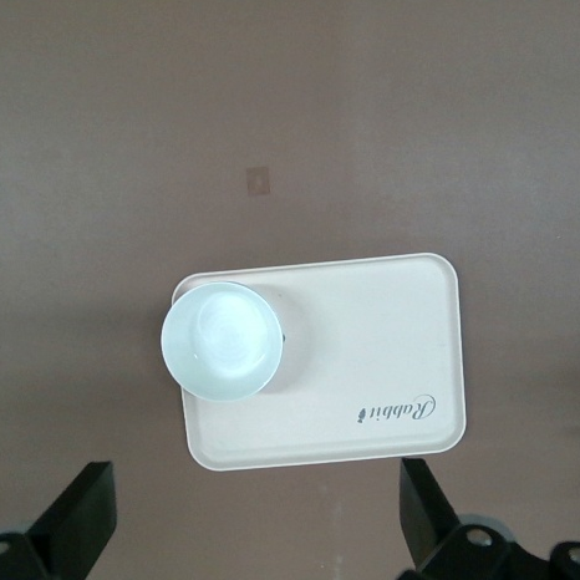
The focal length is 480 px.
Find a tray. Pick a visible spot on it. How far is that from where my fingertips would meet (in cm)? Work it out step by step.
Where the fingertips would meet: pixel (259, 469), depth: about 16.4 cm
Tray: pixel (367, 381), depth: about 53.1 cm
Ahead = object depth - fingertip depth = 53.1 - 16.4 = 36.7 cm
Right of the fingertips: about 9.6 cm
Down from the fingertips: about 4.2 cm
Distance = sqrt(ahead^2 + right^2 + down^2) = sqrt(36.7^2 + 9.6^2 + 4.2^2) = 38.2 cm
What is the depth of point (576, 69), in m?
0.499
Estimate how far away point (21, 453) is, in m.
0.548
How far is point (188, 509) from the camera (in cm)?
54.9
